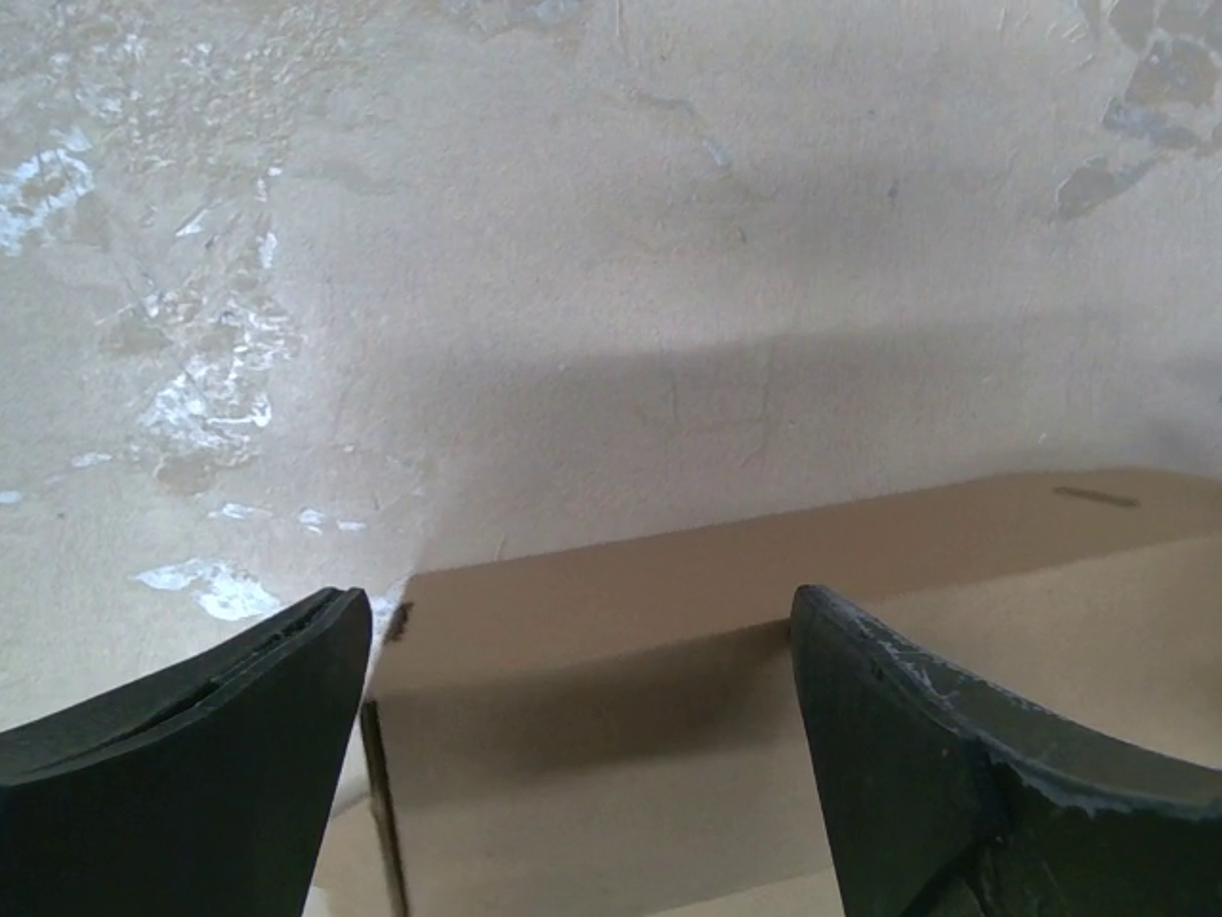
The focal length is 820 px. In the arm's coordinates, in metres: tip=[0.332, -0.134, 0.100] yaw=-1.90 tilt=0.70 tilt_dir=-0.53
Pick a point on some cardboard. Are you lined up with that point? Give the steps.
Cardboard: pixel (592, 782)
Spot straight below the gripper: (539, 511)
Error right in the image ~ 0.001 m
Error up in the image ~ -0.028 m
Image right, in the arm's axes = (cos(yaw), sin(yaw)) = (cos(-1.90), sin(-1.90)) = (-0.323, -0.946)
Image up, in the arm's axes = (-sin(yaw), cos(yaw)) = (0.946, -0.323)
Move = error right * image right + error up * image up = 0.001 * (-0.323, -0.946) + (-0.028) * (0.946, -0.323) = (-0.027, 0.008) m
Goal = tip + move = (0.332, -0.134) + (-0.027, 0.008) = (0.305, -0.126) m
Distance to move = sqrt((-0.027)**2 + 0.008**2) = 0.028 m
Lined up (within 0.02 m)? 0.028 >= 0.02, so no
